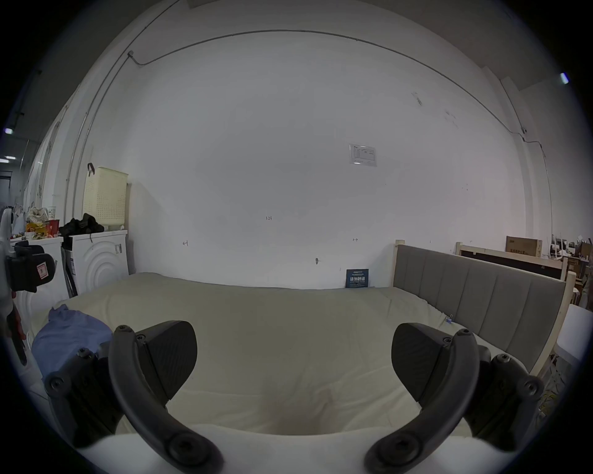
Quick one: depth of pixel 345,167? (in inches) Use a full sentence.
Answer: The camera is separated from pixel 345,167 by 46.0 inches.
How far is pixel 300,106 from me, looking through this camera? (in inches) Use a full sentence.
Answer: Measured from the camera, pixel 300,106 is 43.9 inches away.
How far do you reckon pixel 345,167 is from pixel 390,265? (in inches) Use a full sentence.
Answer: distance from pixel 345,167 to pixel 390,265 is roughly 32.3 inches
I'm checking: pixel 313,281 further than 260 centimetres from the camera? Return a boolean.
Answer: False
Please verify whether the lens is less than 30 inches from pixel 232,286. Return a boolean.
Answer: False
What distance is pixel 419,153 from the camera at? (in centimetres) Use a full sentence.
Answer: The depth of pixel 419,153 is 117.6 centimetres.
